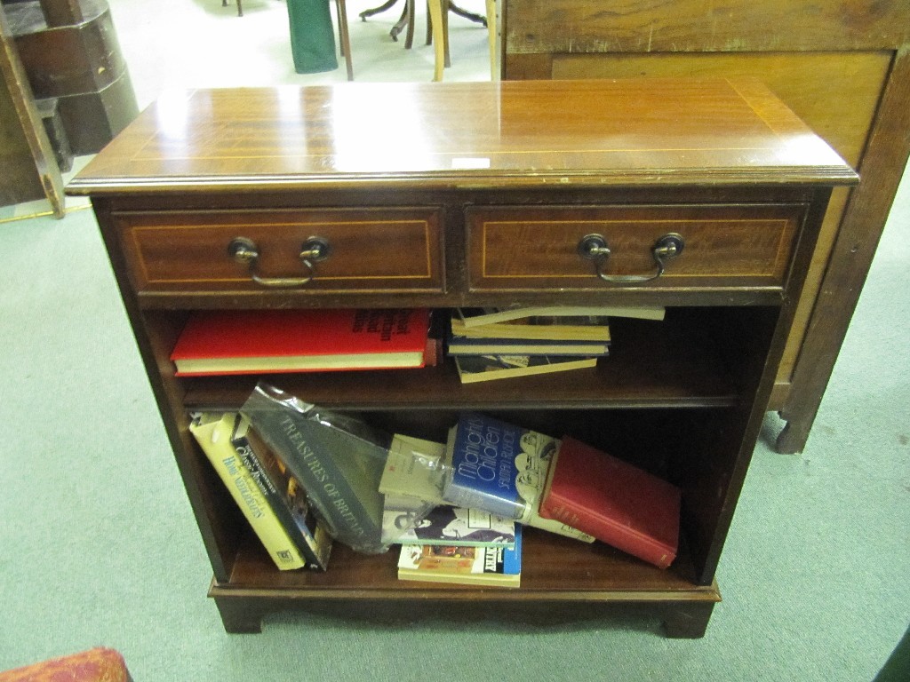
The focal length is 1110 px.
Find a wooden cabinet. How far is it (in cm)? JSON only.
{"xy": [483, 249], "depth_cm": 112.9}
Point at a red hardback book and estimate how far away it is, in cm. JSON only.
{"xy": [300, 341], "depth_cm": 127.2}
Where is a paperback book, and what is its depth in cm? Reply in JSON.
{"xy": [558, 311], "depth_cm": 124.7}
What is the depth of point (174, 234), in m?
1.126
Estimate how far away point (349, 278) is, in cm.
114.8
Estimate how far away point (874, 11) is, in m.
1.319
